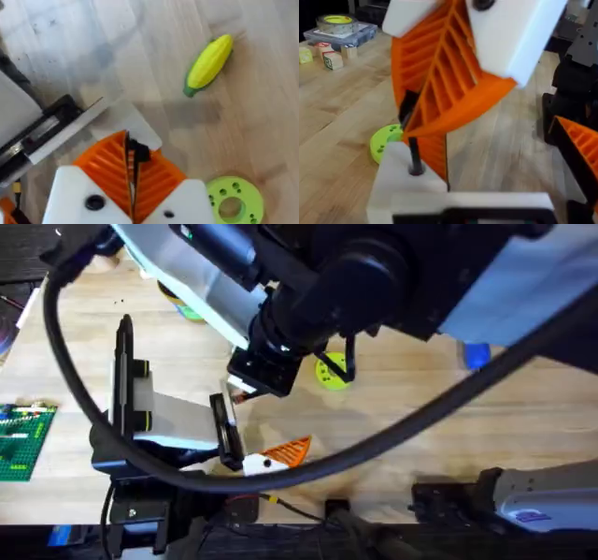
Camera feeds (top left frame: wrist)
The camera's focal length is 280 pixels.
Input: How long would the yellow vegetable at pixel (209, 63) be if I held it up to a ruler? No need to be exact. Tell me briefly.
Output: About 4 inches.
Input: I want to know how far the yellow vegetable at pixel (209, 63) is from the camera. No need to be exact. Tell me briefly.
Output: The camera is 14 inches from the yellow vegetable at pixel (209, 63).
Input: How far away does the small black screw at pixel (137, 154) sit from the point where this was shot? No need to be exact. Tell me briefly.
Output: About 7 inches from the camera.
